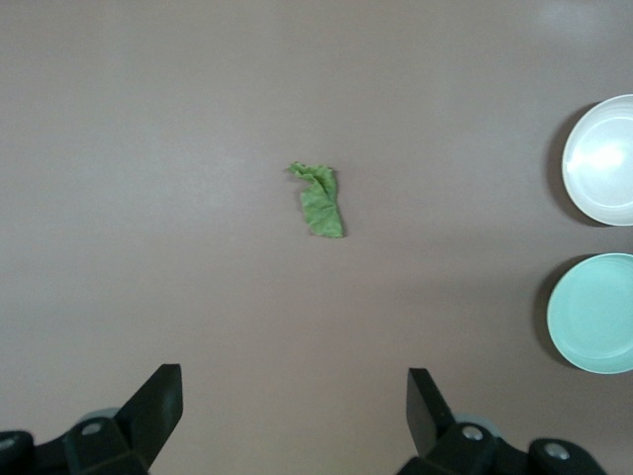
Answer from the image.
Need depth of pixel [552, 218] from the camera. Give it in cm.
Roughly 61.5 centimeters from the viewpoint.
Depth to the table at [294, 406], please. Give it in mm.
About 655 millimeters.
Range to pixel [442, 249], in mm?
Its depth is about 624 millimeters.
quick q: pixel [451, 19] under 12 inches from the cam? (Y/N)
N.
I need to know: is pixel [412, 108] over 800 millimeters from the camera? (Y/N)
N.
